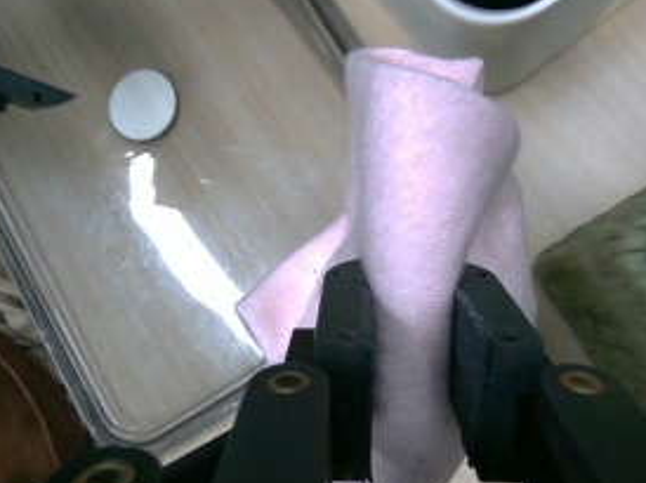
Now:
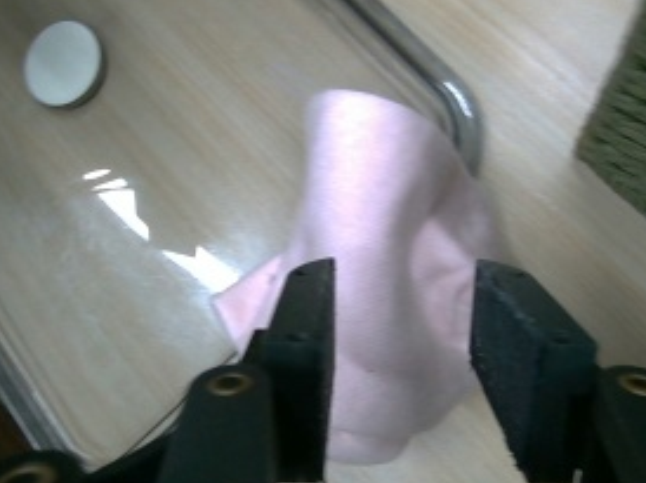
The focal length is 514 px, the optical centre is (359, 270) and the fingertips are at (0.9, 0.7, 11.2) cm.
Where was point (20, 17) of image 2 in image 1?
[109, 54]
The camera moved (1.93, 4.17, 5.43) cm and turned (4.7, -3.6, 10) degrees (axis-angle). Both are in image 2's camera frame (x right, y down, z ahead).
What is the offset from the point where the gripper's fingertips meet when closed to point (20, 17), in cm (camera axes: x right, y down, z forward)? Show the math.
Same point in image 1: (109, 54)
Lens distortion: small
Corrected for the turn = (109, 54) rotated by (-4.7, 3.6, -10) degrees = (126, 148)
Shift in y = 148 - 17 = 131 px
Pixels from centre = 148 - 270 = -122 px
Depth = (focal length × move down - pixels from centre × move ahead) / shift = (514 × 4.17 - (-122) × 5.43) / 131 = (2143.38 - (-662.46)) / 131 = 2805.84 / 131 = 21.4 cm
Right of the camera ≈ -14.3 cm
Down from the camera ≈ -10.7 cm
From the fingertips = (right, down, depth) - fingertips = (-14.3, -10.7, 21.4) - (0.9, 0.7, 11.2) = (-15.2, -11.4, 10.2) cm
Would the fingertips close on that exact spot? no
